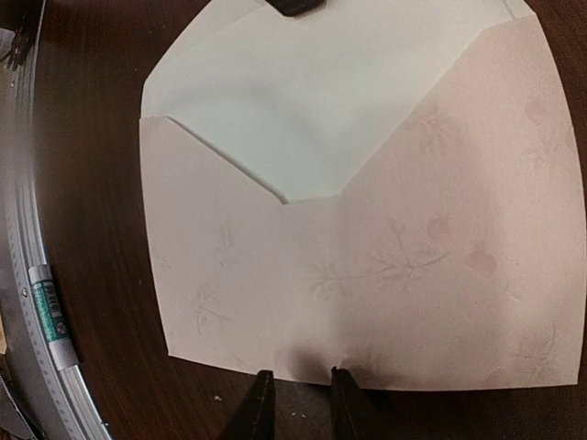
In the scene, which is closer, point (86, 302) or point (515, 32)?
point (515, 32)

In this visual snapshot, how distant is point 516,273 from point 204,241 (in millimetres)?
107

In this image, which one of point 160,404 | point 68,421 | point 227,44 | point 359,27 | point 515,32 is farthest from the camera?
point 68,421

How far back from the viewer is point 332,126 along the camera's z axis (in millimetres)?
93

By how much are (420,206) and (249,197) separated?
0.056m

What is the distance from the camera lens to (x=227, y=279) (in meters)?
0.111

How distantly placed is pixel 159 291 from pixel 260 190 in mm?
71

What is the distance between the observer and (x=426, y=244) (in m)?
0.082

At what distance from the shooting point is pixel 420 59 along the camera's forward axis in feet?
0.262

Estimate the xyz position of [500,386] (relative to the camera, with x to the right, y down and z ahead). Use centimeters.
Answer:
(6.1, 5.1, 7.1)

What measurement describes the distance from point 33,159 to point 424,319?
1.062 ft

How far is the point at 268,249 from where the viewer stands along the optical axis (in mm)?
103

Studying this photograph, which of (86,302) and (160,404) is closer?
(160,404)

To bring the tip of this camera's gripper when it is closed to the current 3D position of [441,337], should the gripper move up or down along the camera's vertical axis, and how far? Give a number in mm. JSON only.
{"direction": "up", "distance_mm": 20}

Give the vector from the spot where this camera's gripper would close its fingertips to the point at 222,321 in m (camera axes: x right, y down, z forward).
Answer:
(-0.031, -0.015, 0.021)

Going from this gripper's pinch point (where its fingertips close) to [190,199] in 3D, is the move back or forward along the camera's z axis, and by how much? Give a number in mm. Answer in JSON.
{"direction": "forward", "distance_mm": 26}

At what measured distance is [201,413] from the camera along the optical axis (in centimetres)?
12.3

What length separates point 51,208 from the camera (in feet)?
0.618

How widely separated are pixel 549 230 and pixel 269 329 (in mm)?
95

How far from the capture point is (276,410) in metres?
0.105

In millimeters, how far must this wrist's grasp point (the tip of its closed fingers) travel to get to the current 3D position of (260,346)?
22

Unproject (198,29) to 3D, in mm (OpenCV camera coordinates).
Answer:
(-45, -84, 117)

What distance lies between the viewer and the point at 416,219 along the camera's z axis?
83mm

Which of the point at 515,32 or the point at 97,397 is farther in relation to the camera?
the point at 97,397

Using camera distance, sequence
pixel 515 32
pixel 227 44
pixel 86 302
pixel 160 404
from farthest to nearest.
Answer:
pixel 86 302
pixel 160 404
pixel 227 44
pixel 515 32

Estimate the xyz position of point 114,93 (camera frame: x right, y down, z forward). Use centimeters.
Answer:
(-10.5, -7.1, 14.6)

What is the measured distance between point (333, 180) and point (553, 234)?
68 millimetres
